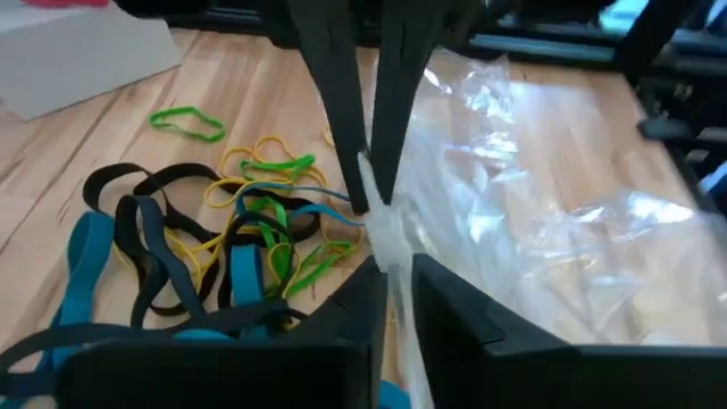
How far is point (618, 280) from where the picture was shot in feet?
0.954

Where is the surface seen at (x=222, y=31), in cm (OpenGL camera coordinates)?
(-17.9, 21.8, -45.2)

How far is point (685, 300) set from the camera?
0.284 metres

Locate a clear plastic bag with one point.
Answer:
(534, 227)

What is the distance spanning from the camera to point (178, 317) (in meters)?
0.250

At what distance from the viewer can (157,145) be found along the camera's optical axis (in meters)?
0.340

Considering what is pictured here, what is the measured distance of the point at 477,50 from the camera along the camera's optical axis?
44.3 centimetres

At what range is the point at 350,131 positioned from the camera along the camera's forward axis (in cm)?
10.0

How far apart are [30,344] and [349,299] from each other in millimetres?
212

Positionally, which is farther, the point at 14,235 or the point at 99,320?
the point at 14,235

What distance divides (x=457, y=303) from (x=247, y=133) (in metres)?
0.330

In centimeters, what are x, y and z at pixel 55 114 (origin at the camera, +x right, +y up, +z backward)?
(-30.4, 9.1, -35.5)

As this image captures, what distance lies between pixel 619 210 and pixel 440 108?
19.7 centimetres

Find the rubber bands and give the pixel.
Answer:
[227,227]

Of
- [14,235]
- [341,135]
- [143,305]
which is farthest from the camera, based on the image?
[14,235]

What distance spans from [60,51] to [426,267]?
1.321ft

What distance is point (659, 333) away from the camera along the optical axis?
26.7cm

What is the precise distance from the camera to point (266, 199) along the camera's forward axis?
0.974 feet

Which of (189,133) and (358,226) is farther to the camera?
(189,133)
